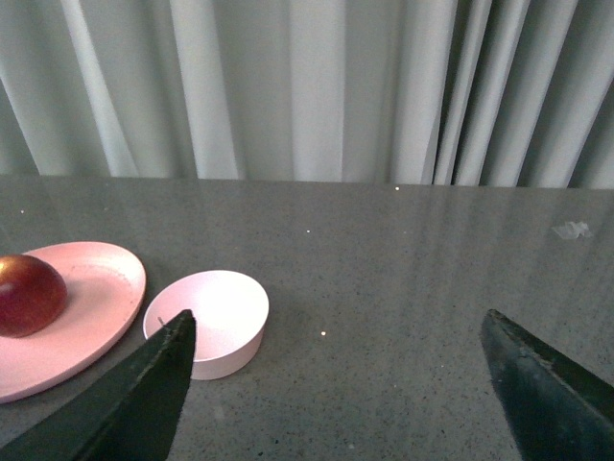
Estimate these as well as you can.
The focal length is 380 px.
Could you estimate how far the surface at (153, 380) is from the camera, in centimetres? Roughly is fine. I'd say 8cm.
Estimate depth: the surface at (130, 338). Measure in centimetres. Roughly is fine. Around 40cm.
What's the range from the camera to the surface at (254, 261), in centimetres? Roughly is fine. Around 51cm.
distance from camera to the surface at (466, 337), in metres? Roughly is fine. I'd estimate 0.40m.
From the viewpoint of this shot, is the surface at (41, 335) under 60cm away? Yes.
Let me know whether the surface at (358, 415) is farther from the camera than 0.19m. Yes.
